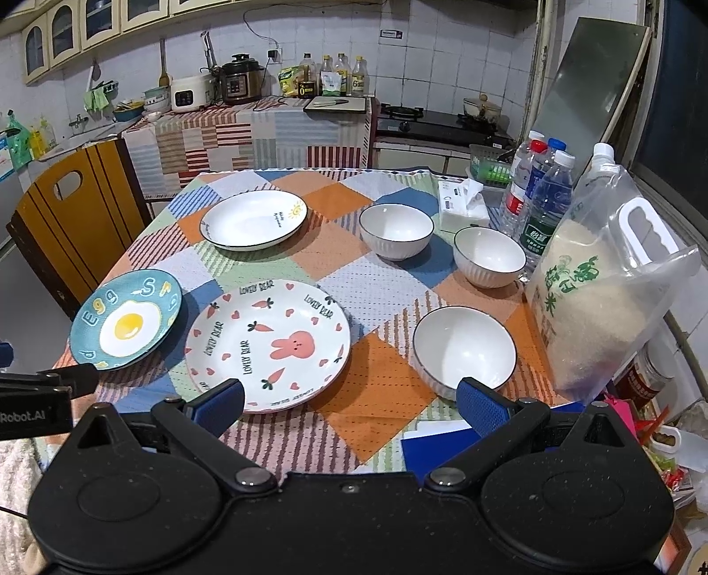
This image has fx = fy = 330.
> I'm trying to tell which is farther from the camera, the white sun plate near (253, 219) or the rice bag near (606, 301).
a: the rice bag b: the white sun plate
b
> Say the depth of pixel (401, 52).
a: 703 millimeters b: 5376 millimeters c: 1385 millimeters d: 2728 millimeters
c
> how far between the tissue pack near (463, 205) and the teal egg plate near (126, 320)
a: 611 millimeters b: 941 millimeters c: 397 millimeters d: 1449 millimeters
a
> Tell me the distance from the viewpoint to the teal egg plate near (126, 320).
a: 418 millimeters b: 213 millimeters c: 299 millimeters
a
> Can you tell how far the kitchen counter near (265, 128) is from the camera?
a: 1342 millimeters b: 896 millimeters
a
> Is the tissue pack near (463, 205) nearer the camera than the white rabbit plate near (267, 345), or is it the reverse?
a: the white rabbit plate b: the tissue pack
a
